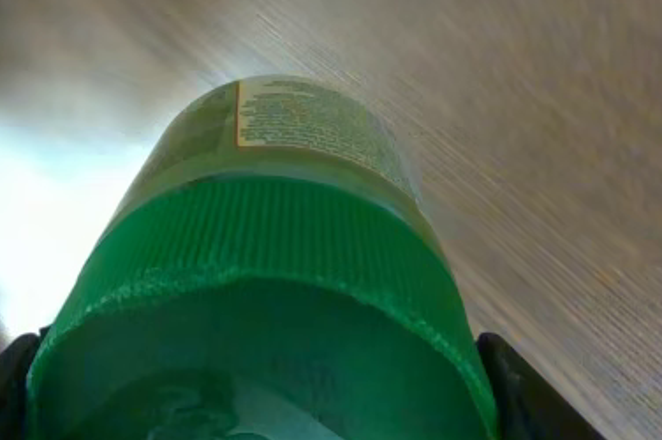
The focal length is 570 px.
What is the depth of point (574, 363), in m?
0.197
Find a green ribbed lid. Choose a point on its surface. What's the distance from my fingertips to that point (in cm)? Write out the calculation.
Where the fingertips would meet: pixel (247, 369), depth ≈ 9.5 cm
Green ribbed lid: pixel (259, 278), depth ≈ 6.6 cm
Ahead = object depth - fingertip depth = 6.6 - 9.5 = -2.9 cm
Right of the fingertips ≈ 0.1 cm
Down from the fingertips ≈ -2.1 cm
Distance = √(ahead² + right² + down²) = √((-2.9)² + 0.1² + (-2.1)²) = 3.6 cm
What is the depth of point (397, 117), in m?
0.235
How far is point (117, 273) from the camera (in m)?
0.071
